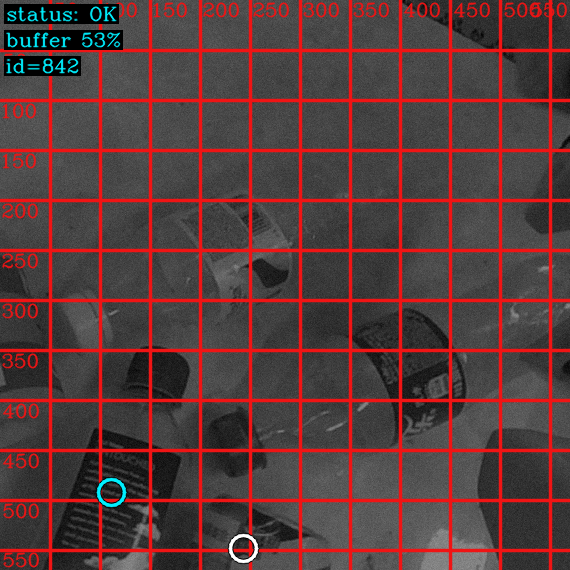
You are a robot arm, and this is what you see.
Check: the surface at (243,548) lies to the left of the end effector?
No.
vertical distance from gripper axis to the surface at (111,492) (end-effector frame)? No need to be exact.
Approximately 5 inches down.
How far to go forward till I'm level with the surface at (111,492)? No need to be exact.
4 inches more.
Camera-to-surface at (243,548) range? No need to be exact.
10 inches from the camera.
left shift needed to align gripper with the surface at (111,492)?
Yes.
